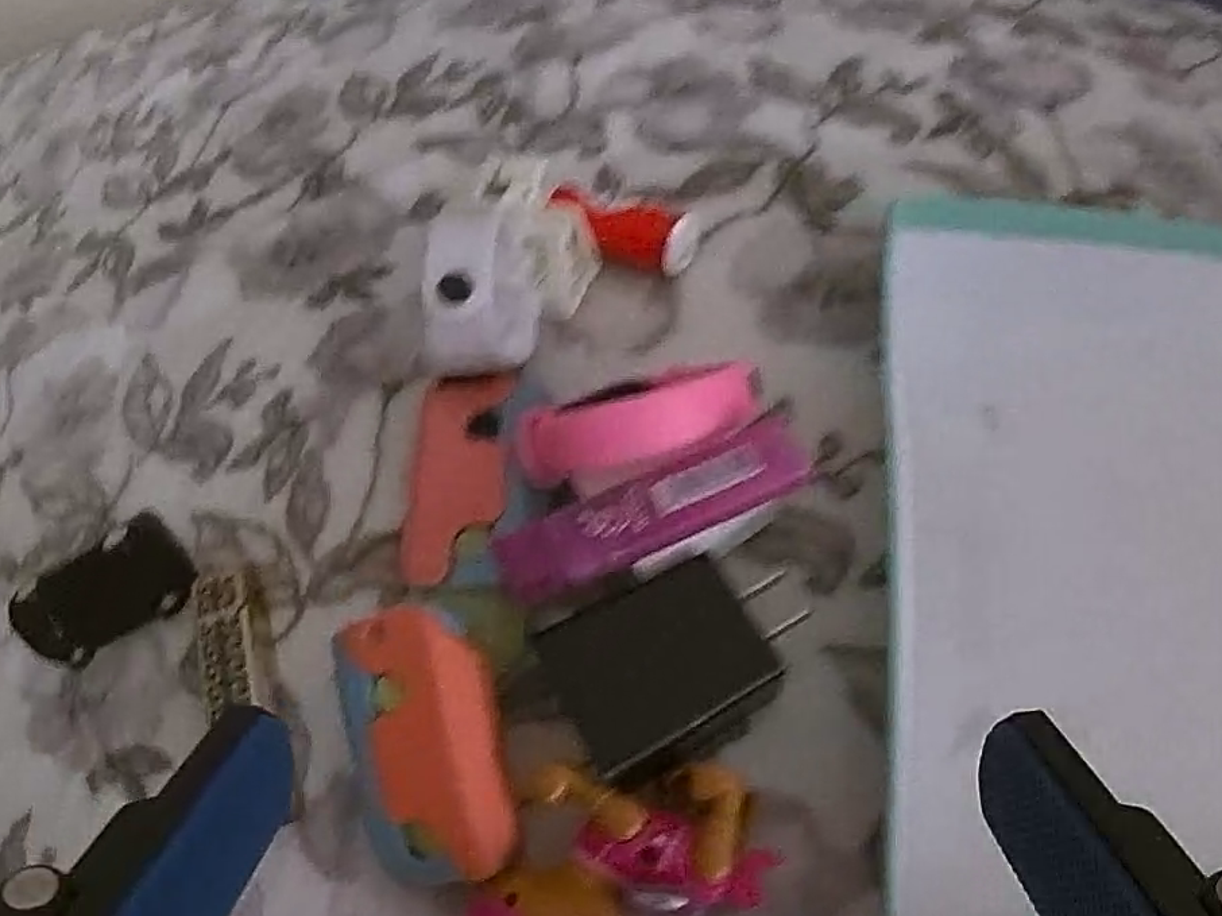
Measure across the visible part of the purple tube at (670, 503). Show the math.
Physical span ≈ 8.1 cm
Opposite edges: (503, 580), (799, 445)
Span in the image = √((799 − 503)² + (580 − 445)²) = 325 px
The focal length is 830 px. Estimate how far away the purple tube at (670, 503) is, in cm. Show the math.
Distance = focal length × physical span ÷ span in the image = 830 × 8.1 ÷ 325 = 20.7 cm
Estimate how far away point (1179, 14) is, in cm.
34.2
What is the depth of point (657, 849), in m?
0.175
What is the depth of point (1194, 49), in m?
0.324
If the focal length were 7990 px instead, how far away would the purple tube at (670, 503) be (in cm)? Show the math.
Distance = focal length × physical span ÷ span in the image = 7990 × 8.1 ÷ 325 = 199.1 cm
